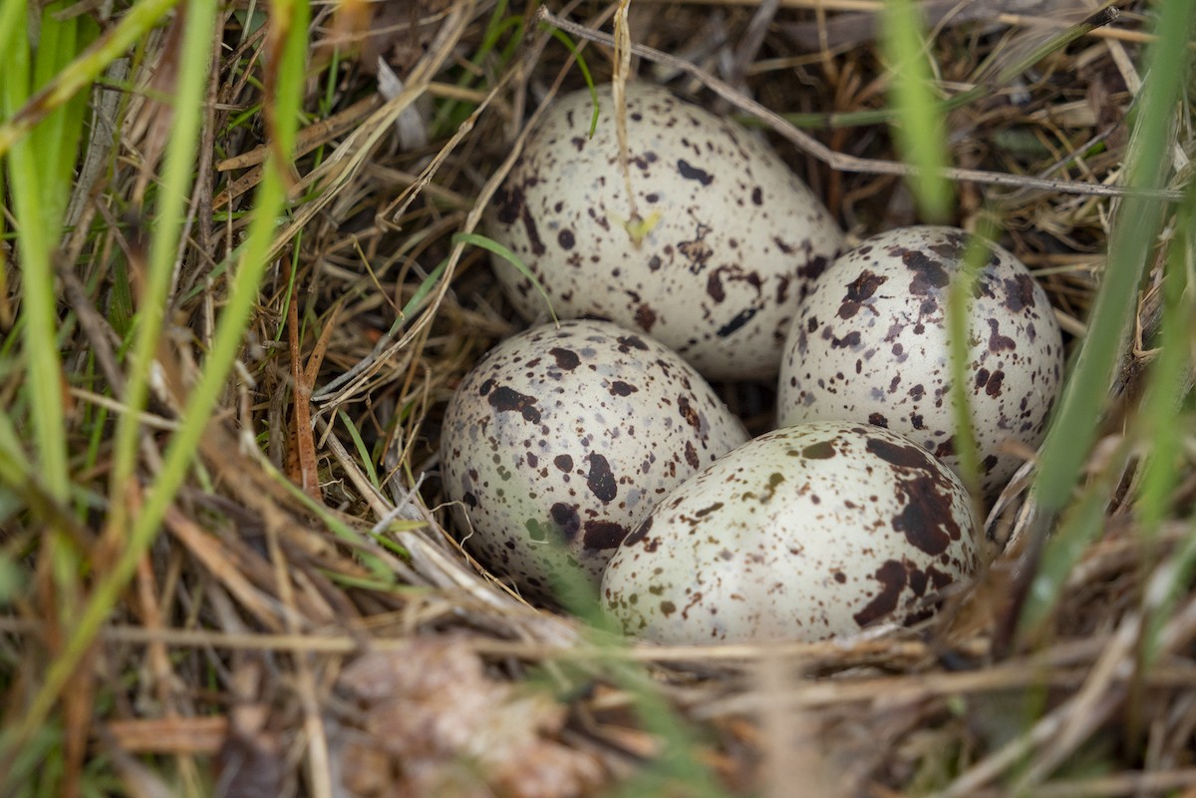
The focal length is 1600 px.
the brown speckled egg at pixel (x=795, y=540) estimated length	43 mm
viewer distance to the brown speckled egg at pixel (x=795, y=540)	180 mm
